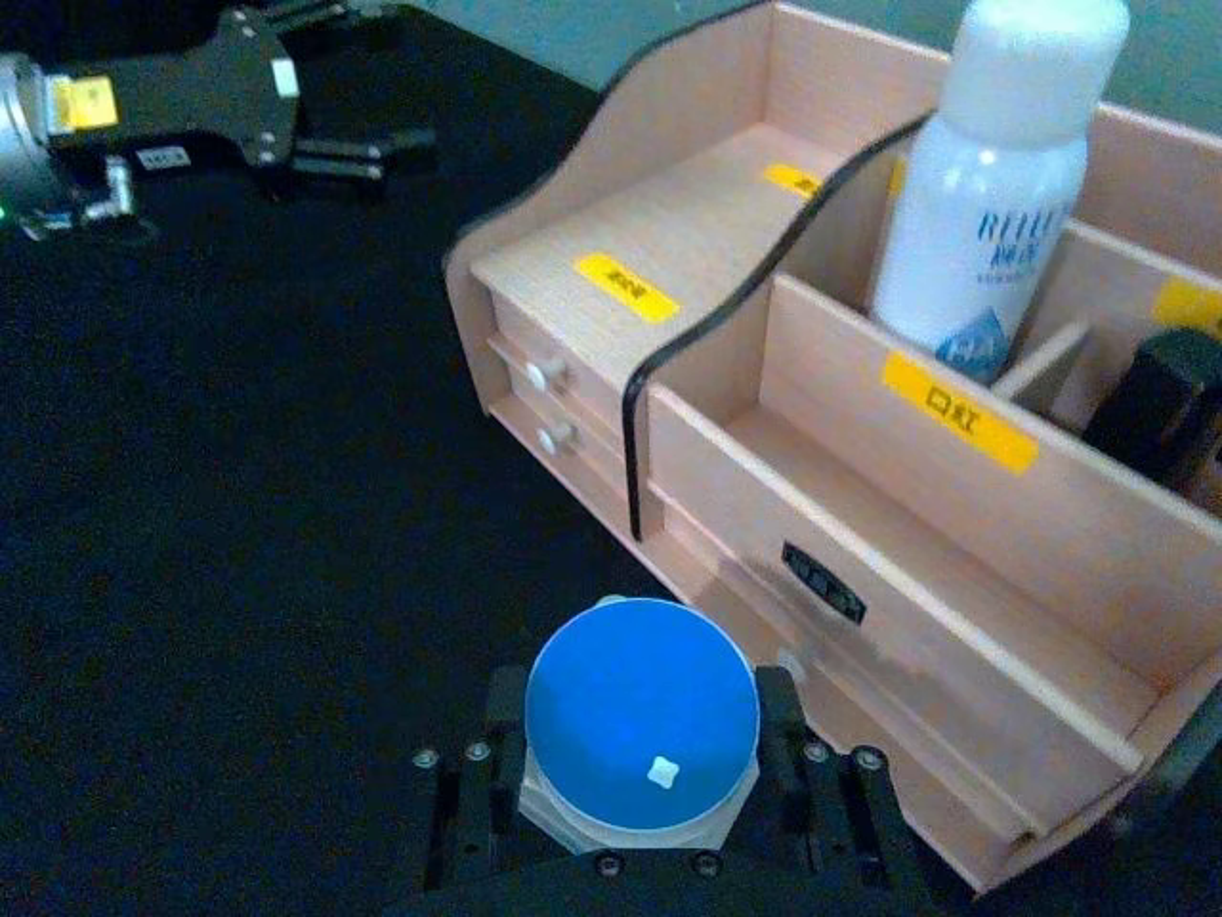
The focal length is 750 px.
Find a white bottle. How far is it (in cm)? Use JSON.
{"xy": [999, 157], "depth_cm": 18.4}
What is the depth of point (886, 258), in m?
0.230
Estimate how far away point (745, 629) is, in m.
0.274
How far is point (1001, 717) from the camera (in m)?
0.182
